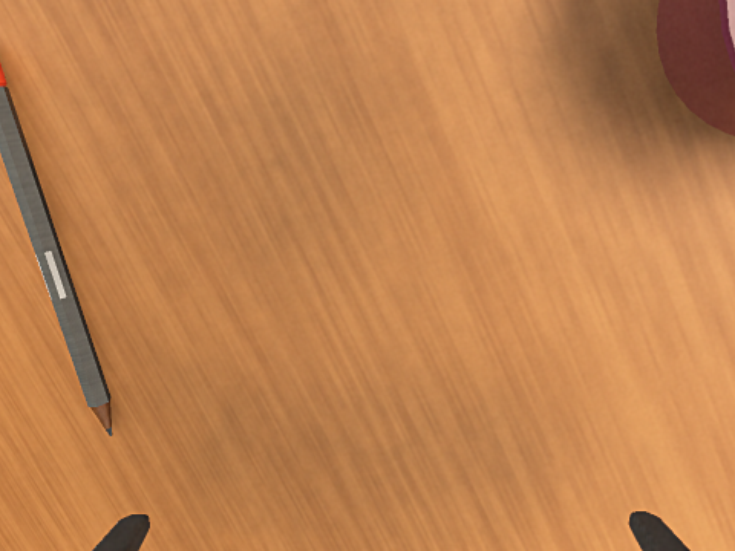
Query: Say the depth of the spot at pixel x=167, y=230. Measure in m.
Result: 0.170
Query: What is the depth value of the pencil seen at x=39, y=225? Measure in m.
Result: 0.176
Query: Does the spot at pixel x=392, y=8 lie farther from the camera than the spot at pixel x=559, y=473?
Result: no
Query: Please estimate how far the spot at pixel x=559, y=473 lies from the spot at pixel x=392, y=8. Measure in m.
Result: 0.128
